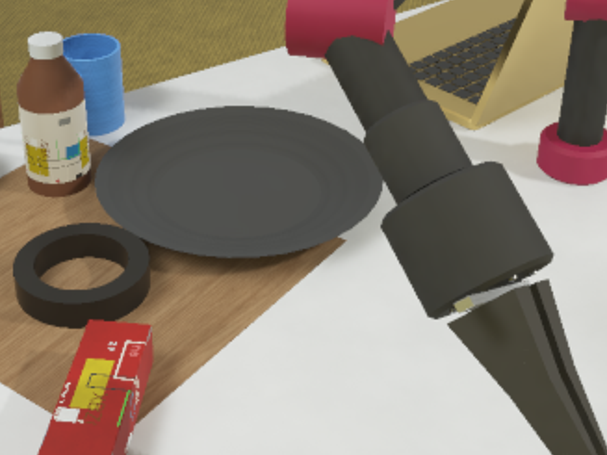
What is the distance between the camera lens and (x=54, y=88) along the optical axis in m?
0.943

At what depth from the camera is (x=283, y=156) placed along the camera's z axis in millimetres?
1059

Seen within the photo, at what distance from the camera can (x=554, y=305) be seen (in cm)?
62.2

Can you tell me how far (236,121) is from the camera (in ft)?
3.580

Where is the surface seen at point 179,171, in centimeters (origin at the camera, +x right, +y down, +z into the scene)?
(-11.7, -5.2, 103.3)

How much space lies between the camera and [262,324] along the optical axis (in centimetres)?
86.0

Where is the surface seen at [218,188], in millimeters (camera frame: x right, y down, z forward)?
(-79, -36, 1010)

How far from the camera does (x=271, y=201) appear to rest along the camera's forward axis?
995mm

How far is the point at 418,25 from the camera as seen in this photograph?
1301 mm

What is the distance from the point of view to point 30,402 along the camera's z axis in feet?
2.560

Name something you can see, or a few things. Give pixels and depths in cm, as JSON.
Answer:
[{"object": "box", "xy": [82, 454], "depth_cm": 69.4}]
